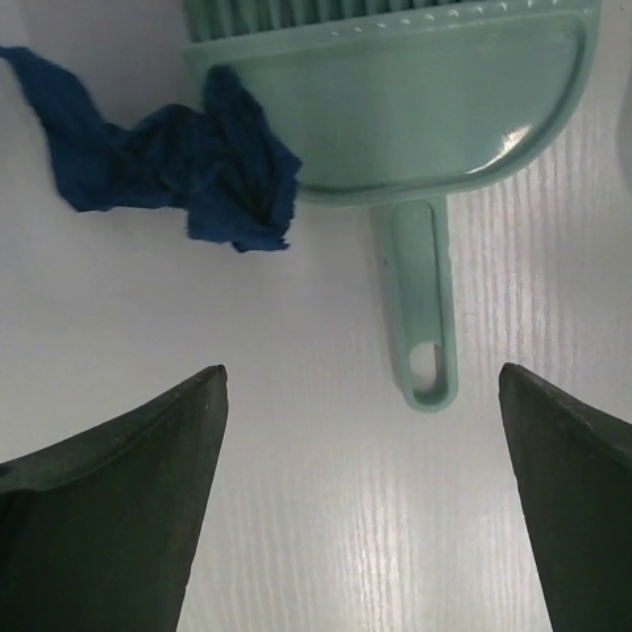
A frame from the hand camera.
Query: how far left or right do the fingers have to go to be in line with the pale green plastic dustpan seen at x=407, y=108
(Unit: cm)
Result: right 1.4
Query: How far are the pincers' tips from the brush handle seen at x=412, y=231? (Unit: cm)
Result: 5.7
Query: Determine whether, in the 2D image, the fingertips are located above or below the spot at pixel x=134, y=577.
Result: above
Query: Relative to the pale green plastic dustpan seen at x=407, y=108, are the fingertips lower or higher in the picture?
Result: lower
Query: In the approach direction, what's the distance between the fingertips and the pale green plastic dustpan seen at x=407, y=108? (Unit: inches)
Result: 2.8
